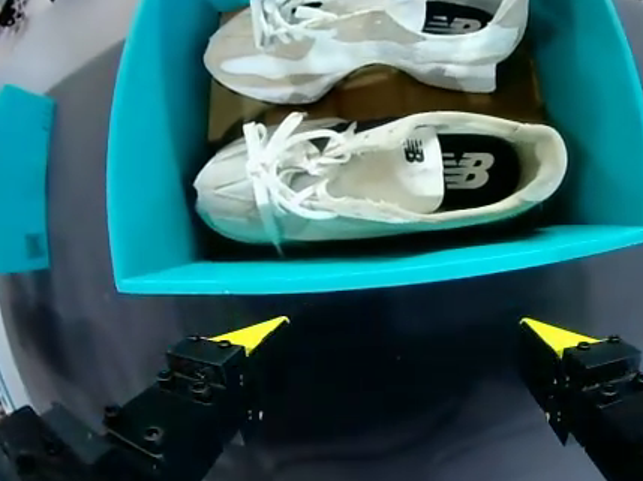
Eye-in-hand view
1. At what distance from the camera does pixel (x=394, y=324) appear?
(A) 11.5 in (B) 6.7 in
(A)
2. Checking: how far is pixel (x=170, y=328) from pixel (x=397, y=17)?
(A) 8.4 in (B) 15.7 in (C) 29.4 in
(B)
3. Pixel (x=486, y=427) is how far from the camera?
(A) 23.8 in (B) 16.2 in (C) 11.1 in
(C)
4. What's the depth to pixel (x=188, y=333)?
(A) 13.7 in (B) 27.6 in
(A)
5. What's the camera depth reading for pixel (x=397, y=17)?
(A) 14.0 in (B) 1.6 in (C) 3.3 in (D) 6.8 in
(D)
